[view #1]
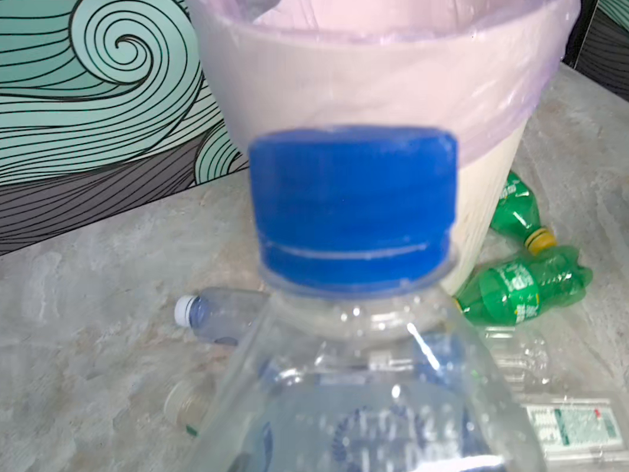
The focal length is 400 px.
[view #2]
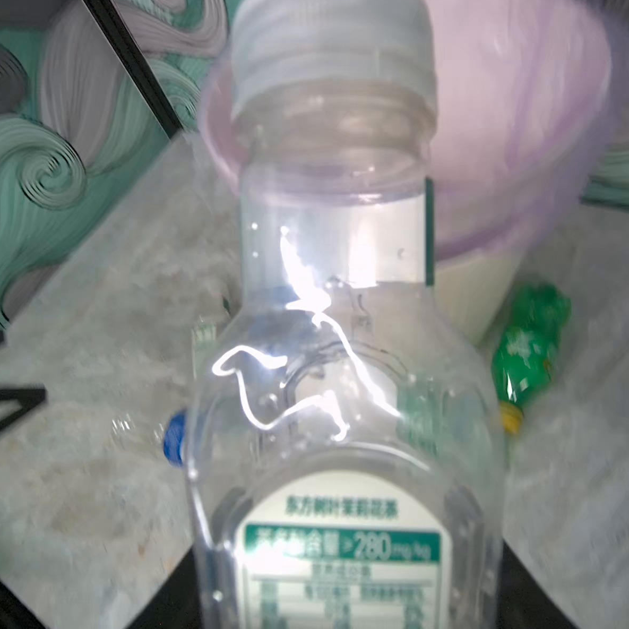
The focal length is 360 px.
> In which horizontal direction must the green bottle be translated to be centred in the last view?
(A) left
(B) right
(A)
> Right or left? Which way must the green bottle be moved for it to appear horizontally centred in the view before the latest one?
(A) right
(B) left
(B)
